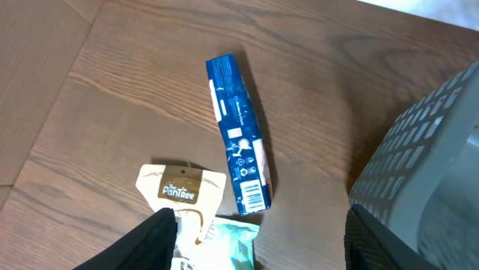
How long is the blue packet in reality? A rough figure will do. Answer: ~26 cm
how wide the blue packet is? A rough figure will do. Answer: ~6 cm
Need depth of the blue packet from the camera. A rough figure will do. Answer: ~41 cm
